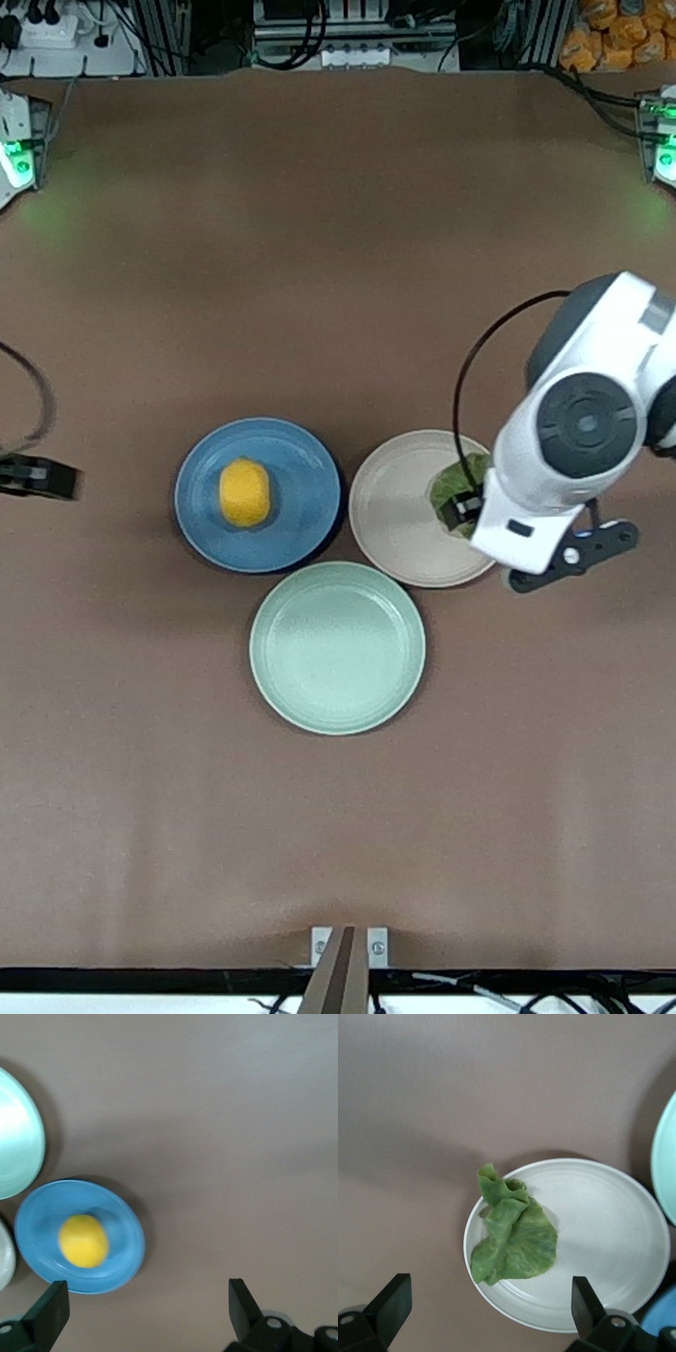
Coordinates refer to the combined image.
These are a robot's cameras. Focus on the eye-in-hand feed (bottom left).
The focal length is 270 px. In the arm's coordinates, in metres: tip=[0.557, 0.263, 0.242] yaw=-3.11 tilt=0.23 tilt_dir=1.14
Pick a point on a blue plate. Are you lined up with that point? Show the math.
Blue plate: at (36, 1225)
Going straight down, the gripper lands at: (175, 1173)
Offset right in the image ≈ -0.219 m
Offset up in the image ≈ -0.087 m
Image right, in the arm's axes = (cos(yaw), sin(yaw)) = (cos(-3.11), sin(-3.11)) = (-1.000, -0.032)
Image up, in the arm's axes = (-sin(yaw), cos(yaw)) = (0.032, -1.000)
Move = offset right × image right + offset up × image up = -0.219 × (-1.000, -0.032) + (-0.087) × (0.032, -1.000) = (0.216, 0.094) m
New position = tip + move = (0.557, 0.263) + (0.216, 0.094) = (0.773, 0.357) m
Distance to move = √(0.216² + 0.094²) = 0.236 m
Lined up (within 0.02 m)? 0.236 ≥ 0.02, so no
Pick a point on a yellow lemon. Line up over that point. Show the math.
Yellow lemon: at (83, 1240)
Going straight down, the gripper lands at: (175, 1173)
Offset right in the image ≈ -0.123 m
Offset up in the image ≈ -0.082 m
Image right, in the arm's axes = (cos(yaw), sin(yaw)) = (cos(-3.11), sin(-3.11)) = (-1.000, -0.032)
Image up, in the arm's axes = (-sin(yaw), cos(yaw)) = (0.032, -1.000)
Move = offset right × image right + offset up × image up = -0.123 × (-1.000, -0.032) + (-0.082) × (0.032, -1.000) = (0.120, 0.086) m
New position = tip + move = (0.557, 0.263) + (0.120, 0.086) = (0.677, 0.349) m
Distance to move = √(0.120² + 0.086²) = 0.148 m
Lined up before moving (within 0.02 m)? 0.148 ≥ 0.02, so no
